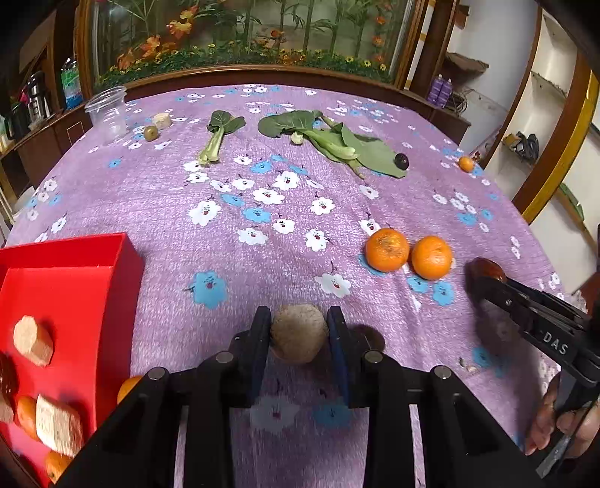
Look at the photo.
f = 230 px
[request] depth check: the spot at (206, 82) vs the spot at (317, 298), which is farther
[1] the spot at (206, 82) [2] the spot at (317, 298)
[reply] 1
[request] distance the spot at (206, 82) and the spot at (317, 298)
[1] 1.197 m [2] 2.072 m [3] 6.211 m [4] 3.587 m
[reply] 1
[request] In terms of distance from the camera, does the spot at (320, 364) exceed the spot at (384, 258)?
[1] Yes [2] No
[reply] 2
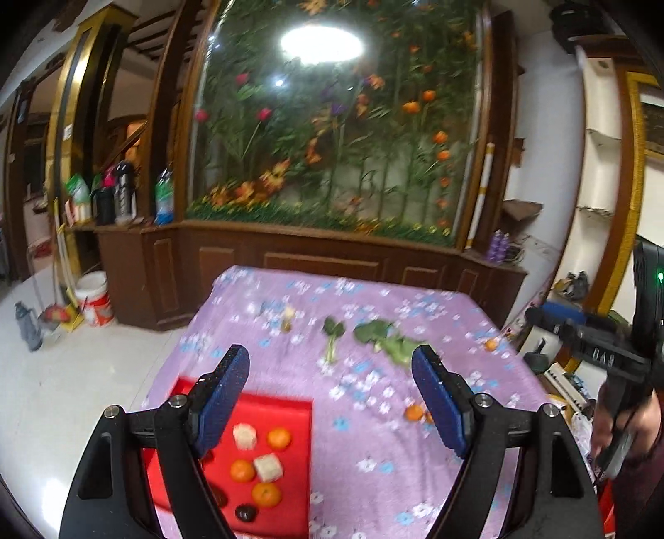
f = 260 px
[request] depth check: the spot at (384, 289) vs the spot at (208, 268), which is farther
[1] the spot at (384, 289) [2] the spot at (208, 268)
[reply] 2
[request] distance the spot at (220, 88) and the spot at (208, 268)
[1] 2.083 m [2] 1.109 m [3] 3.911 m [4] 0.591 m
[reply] 2
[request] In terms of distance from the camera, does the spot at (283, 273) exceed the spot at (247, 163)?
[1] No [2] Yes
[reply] 1
